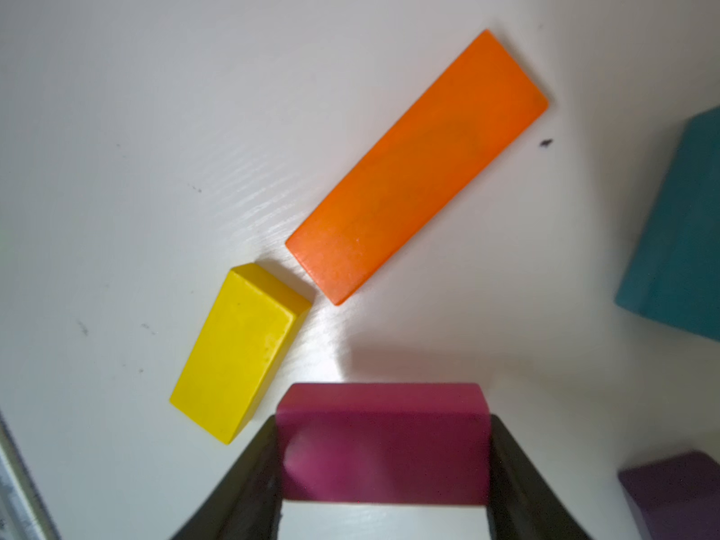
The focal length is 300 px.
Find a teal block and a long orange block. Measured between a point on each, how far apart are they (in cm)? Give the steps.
Teal block: at (713, 224), depth ≈ 8.1 cm
Long orange block: at (415, 169), depth ≈ 9.2 cm
Offset in the image plane ≈ 8.0 cm
Depth offset = 9.2 - 8.1 = 1.1 cm
Total distance = sqrt(offset in the image plane^2 + depth offset^2) = sqrt(8.0^2 + 1.1^2) = 8.1 cm
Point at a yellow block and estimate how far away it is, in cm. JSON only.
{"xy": [236, 351], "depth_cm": 10.5}
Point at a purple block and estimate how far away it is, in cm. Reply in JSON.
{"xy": [686, 495], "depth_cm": 9.1}
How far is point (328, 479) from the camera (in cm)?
8.9
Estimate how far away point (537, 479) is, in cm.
7.1
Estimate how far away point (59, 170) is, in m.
0.12
